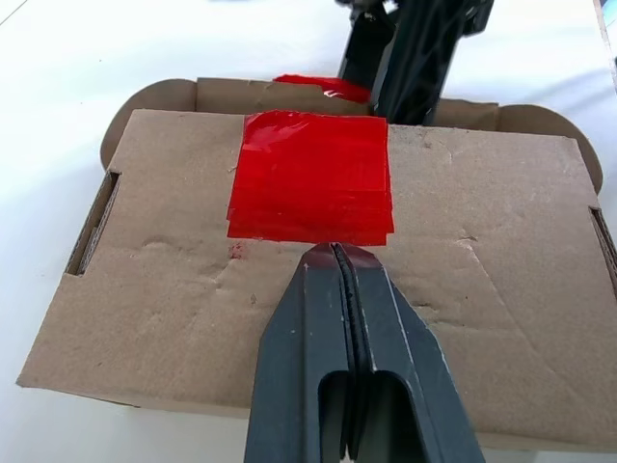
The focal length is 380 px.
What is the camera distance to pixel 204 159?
119mm

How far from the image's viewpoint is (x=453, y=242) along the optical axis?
105 mm

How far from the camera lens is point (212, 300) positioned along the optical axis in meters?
0.096

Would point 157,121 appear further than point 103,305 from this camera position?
Yes

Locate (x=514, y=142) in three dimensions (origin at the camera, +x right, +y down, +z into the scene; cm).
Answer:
(6.8, -3.0, 12.4)

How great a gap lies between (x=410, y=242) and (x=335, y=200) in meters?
0.024

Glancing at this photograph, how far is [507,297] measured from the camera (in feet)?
0.315

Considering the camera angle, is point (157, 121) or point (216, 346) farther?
point (157, 121)

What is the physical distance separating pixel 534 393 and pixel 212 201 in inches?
3.70

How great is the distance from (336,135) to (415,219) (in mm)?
36

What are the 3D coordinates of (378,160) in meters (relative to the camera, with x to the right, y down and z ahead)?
(0.021, -0.022, 0.115)

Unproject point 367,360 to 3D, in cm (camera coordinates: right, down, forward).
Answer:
(0.9, 2.0, 6.0)

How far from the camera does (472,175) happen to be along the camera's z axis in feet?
0.382

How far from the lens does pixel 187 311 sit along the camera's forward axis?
9.4 cm

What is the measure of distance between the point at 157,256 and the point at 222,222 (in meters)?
0.019

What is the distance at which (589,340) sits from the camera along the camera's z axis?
90mm

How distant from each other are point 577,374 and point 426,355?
0.049 m

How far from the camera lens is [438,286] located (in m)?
0.098

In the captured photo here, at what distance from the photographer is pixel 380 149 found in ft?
0.387

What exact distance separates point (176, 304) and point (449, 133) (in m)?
0.100

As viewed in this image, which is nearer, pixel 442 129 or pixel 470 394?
pixel 470 394
